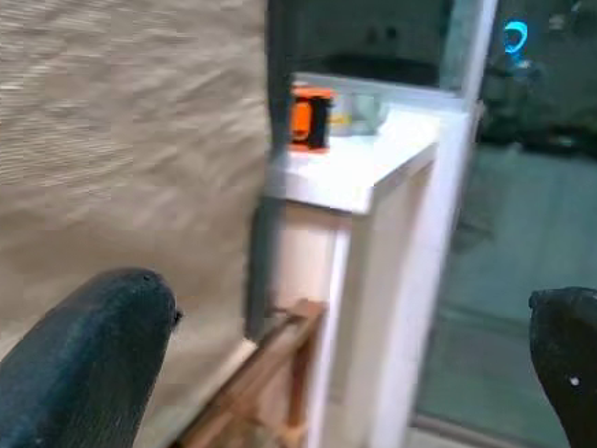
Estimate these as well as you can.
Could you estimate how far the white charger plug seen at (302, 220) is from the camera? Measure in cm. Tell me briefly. I don't see any white charger plug in this image.
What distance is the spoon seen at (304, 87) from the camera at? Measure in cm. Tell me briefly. I can't answer that: there isn't a spoon in the photo.
